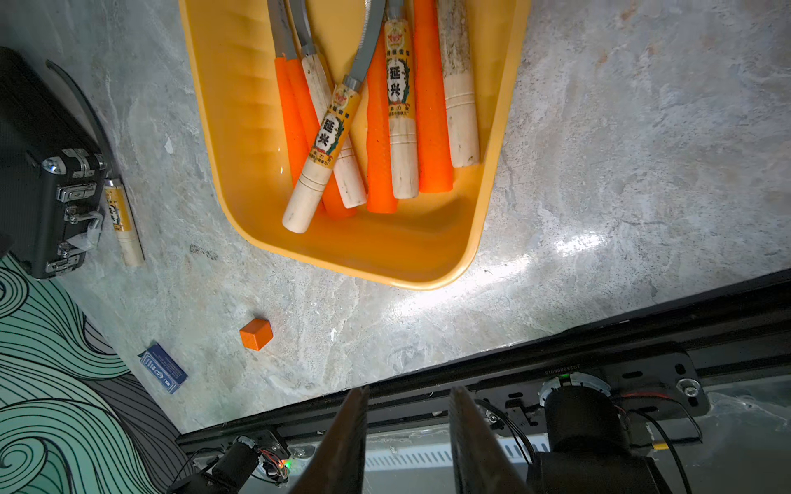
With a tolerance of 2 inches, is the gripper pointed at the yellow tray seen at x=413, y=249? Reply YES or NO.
YES.
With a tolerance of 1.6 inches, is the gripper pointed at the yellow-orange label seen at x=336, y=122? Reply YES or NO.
NO.
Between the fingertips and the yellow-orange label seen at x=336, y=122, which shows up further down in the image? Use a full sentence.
The fingertips are further down in the image.
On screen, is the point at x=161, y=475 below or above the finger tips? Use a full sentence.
In the photo, the point at x=161, y=475 is below the finger tips.
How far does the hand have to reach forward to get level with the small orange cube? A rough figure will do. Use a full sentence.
Moving straight along its axis, the tool tip reaches the level of the small orange cube after 9 inches.
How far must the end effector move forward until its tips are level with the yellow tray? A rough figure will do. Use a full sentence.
Moving straight along its axis, the tool tip reaches the level of the yellow tray after 7 inches.
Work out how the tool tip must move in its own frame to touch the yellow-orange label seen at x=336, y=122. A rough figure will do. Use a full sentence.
In the end effector's own frame, reaching the yellow-orange label seen at x=336, y=122 takes a move of 2 inches to the left, 3 inches up and 7 inches forward.
